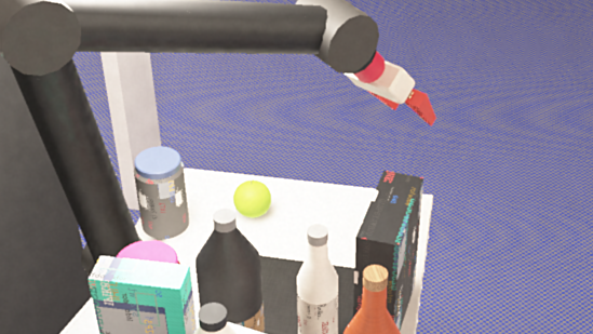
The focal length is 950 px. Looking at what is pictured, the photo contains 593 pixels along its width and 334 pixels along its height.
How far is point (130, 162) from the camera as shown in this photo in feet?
9.270

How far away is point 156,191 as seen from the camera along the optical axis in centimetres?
160.1

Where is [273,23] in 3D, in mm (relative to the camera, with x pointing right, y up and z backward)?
(-29, 188, -1248)

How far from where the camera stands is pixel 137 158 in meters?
1.614

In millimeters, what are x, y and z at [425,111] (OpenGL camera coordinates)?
(202, 87, -1479)

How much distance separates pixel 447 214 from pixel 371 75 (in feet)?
5.085

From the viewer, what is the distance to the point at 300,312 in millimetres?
1407

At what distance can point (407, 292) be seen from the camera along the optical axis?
1492 millimetres

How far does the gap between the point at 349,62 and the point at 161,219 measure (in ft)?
1.622

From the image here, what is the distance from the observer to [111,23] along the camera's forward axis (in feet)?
3.662

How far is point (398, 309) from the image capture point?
4.650 feet

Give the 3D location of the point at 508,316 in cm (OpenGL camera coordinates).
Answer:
(57.7, -40.7, -255.0)

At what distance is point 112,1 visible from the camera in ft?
3.695

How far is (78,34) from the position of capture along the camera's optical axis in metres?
1.083
